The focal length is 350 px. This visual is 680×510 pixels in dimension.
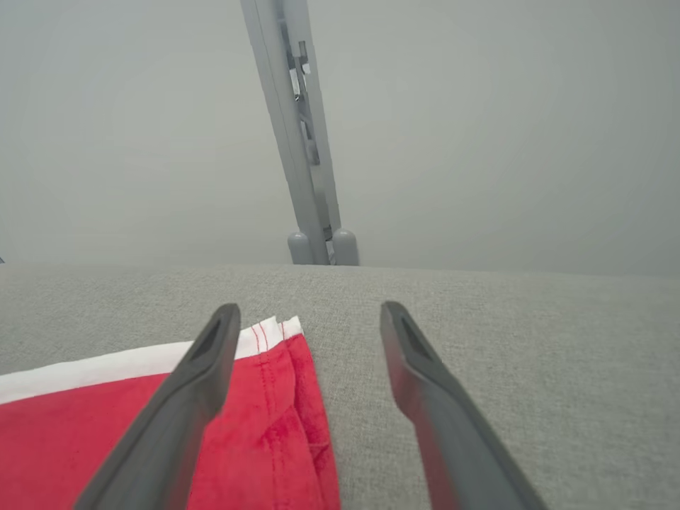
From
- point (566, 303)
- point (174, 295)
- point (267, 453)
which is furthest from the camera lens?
point (174, 295)

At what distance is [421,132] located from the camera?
1.514 ft

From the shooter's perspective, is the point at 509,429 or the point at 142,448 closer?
the point at 142,448

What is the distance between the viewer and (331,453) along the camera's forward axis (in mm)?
143

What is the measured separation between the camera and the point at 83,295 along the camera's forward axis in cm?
29.5

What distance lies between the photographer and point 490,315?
0.216 meters

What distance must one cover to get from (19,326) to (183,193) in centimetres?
38.5

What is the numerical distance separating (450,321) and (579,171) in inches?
13.33

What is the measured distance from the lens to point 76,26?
477 millimetres

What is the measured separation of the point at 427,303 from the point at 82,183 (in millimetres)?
729

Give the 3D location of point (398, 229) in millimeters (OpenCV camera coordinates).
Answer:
(88, -38, 554)

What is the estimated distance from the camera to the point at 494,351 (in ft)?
0.617

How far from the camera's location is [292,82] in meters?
0.466

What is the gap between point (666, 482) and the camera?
0.412 feet

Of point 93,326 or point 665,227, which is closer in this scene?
point 93,326

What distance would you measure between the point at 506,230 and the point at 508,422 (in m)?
0.400

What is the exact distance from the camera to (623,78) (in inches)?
14.86

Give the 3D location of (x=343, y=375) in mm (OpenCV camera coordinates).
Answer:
(2, 64, 182)

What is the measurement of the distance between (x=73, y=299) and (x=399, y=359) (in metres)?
0.329

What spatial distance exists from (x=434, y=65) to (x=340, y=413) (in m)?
0.397

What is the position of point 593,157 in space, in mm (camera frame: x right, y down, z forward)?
(286, -109, 426)

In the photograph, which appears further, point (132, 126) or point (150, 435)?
point (132, 126)

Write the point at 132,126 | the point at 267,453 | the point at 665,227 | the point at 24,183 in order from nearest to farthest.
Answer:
the point at 267,453 < the point at 665,227 < the point at 132,126 < the point at 24,183
